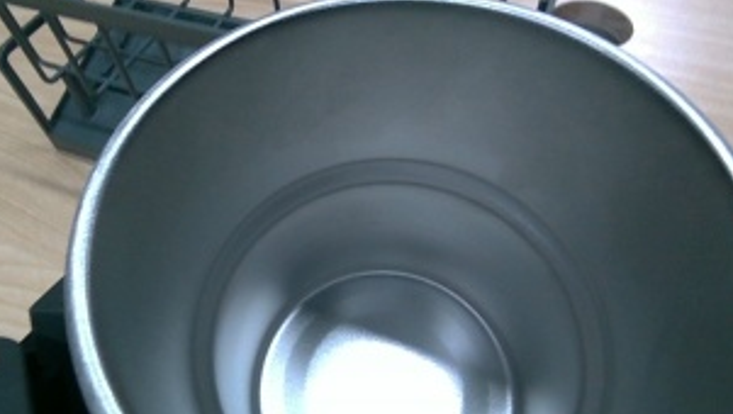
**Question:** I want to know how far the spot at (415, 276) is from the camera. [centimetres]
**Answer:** 11.7

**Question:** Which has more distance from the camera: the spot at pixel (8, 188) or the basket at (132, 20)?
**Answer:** spot at pixel (8, 188)

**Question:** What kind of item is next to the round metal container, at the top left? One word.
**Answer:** Rack

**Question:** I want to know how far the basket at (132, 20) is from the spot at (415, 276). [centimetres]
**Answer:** 13.6

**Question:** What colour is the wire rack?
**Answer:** Dark grey or black

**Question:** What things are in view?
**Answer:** Metal container, dark wire rack, wooden surface

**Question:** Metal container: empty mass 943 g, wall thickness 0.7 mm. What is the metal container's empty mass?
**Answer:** The metal container's empty mass is 943 g.

